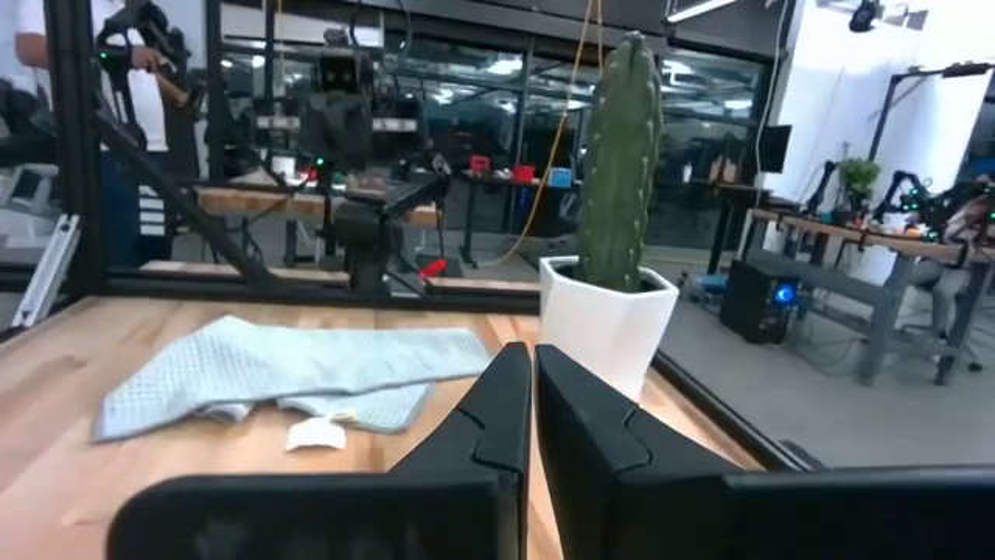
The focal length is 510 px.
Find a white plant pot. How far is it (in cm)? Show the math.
Pixel: (602, 324)
Edge pixels: (542, 296), (659, 341)
Span in pixels = sqrt((659 - 542)^2 + (341 - 296)^2) = 125 px
Actual span ≈ 12.5 cm
Distance = focal length * actual span / span in pixels = 510 * 12.5 / 125 = 51.0 cm
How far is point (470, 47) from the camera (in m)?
4.44
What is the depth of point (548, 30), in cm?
429.6
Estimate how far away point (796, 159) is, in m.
4.44
